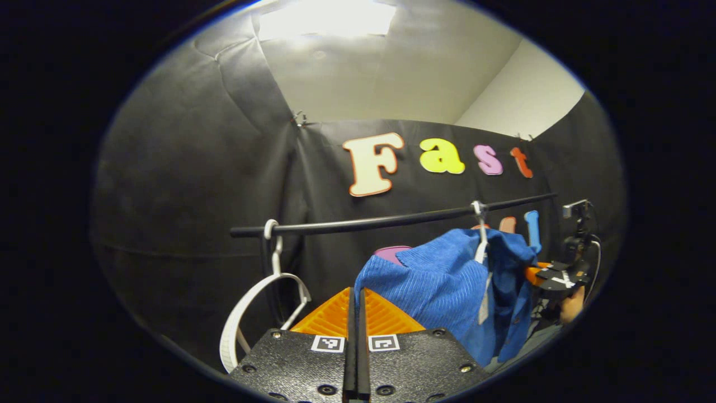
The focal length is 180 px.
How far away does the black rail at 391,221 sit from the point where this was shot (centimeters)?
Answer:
24.5 cm or so.
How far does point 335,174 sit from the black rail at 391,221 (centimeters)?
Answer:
~54.1 cm
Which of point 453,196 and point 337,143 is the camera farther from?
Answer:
Looks like point 337,143.
